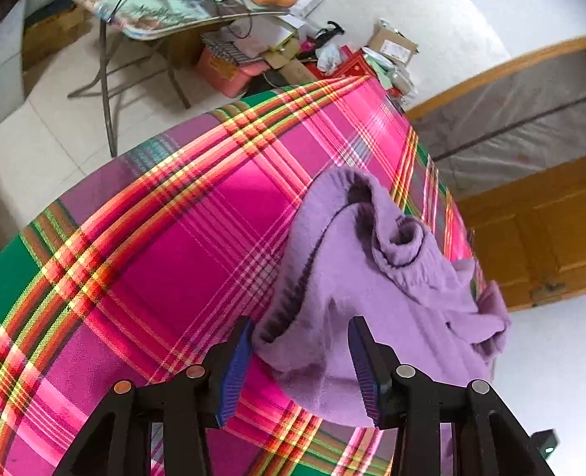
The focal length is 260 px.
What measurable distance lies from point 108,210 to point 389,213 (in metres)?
0.173

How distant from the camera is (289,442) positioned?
11.4 cm

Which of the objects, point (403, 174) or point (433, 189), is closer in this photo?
point (403, 174)

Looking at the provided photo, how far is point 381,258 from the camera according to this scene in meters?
0.172

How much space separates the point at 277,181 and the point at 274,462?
0.175 meters

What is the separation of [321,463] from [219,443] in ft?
0.251

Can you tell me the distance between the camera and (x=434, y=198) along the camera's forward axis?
364 millimetres

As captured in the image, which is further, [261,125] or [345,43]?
[345,43]

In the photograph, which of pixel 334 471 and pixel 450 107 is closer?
pixel 334 471

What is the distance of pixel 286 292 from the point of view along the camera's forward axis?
135mm

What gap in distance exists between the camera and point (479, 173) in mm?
1411

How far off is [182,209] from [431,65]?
4.517 ft

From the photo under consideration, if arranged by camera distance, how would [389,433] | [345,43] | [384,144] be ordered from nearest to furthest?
[389,433] → [384,144] → [345,43]

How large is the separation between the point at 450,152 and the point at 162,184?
1.824m

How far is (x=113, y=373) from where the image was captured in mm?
78

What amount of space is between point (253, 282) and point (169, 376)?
0.066 m

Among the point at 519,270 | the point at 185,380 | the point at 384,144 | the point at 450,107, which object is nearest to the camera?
the point at 185,380

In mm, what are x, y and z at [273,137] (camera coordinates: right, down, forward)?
(-15, -72, 174)

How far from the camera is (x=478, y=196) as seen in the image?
4.833 feet

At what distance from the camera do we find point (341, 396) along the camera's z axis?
116mm

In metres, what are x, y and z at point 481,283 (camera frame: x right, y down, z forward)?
(0.433, 0.097, 0.467)

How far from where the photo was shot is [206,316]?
11.4 centimetres

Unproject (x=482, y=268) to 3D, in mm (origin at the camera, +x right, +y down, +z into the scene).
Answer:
(964, 140, 1036)
